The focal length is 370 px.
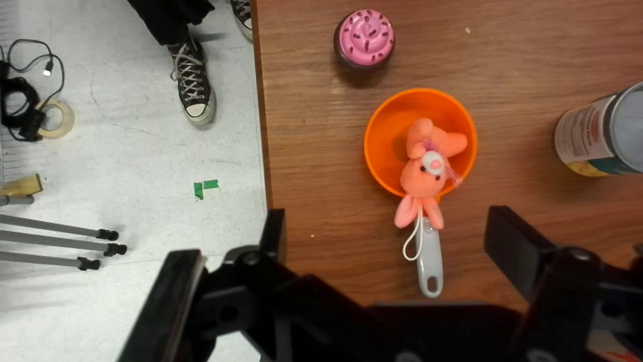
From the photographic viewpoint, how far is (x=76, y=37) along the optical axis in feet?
3.610

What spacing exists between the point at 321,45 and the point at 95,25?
1080 mm

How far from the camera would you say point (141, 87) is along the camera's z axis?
3.595 feet

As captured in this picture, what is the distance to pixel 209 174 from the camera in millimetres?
1088

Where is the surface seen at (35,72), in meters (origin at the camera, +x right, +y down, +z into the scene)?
(-0.842, -0.321, 1.089)

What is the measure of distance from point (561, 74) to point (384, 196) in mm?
191

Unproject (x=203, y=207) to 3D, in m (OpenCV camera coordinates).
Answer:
(-0.345, 0.078, 1.084)

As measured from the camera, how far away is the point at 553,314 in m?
0.082

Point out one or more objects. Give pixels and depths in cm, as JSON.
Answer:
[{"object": "pink-topped cupcake", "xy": [366, 37], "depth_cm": 28.2}, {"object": "corn can", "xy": [582, 132], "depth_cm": 28.8}, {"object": "grey handle", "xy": [431, 261], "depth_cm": 29.3}, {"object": "pink plush rabbit", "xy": [422, 178], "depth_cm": 28.2}, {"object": "orange bowl", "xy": [387, 141], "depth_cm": 32.0}]

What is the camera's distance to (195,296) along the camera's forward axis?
9.9 cm

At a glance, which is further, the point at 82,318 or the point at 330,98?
the point at 82,318

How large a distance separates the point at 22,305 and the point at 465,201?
1272 millimetres

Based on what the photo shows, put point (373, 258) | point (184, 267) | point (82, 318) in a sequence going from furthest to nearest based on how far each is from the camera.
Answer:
point (82, 318)
point (373, 258)
point (184, 267)

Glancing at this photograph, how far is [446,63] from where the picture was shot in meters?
0.328

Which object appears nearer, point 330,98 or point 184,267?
point 184,267

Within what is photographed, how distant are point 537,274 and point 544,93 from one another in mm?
259

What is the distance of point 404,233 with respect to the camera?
323mm

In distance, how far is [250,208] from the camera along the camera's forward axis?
1.085 metres
